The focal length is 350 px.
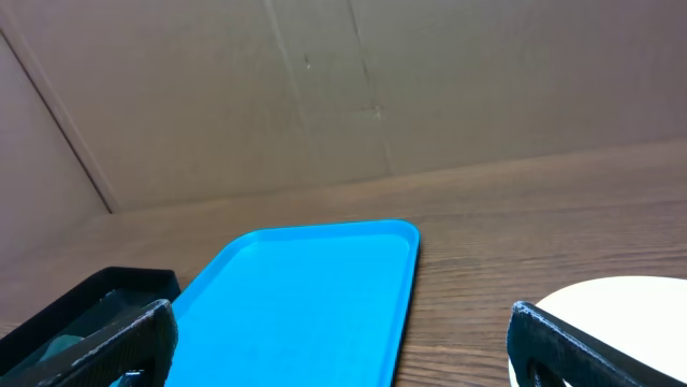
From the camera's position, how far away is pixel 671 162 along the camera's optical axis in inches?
17.22

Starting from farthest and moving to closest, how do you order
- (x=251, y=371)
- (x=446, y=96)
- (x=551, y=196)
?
(x=446, y=96)
(x=551, y=196)
(x=251, y=371)

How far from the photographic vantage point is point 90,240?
815 mm

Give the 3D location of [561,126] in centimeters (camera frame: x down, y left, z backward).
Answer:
(-10.2, -34.2, -53.4)

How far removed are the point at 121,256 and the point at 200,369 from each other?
43.7 cm

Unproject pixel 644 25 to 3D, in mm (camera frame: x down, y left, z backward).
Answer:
(-219, -400, -455)

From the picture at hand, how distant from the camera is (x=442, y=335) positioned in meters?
0.30

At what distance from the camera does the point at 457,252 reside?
39.9 centimetres

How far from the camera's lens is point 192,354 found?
36.7 centimetres

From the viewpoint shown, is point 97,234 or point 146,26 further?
point 97,234

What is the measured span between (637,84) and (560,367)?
582 mm

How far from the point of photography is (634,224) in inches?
14.17

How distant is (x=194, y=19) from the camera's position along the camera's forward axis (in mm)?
642

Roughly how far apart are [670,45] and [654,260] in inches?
12.97

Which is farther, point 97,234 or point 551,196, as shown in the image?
point 97,234

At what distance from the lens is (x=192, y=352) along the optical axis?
36.9 centimetres

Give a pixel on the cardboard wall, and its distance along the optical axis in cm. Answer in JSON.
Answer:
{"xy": [321, 87], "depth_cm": 62.7}

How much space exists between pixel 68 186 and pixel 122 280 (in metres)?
0.61
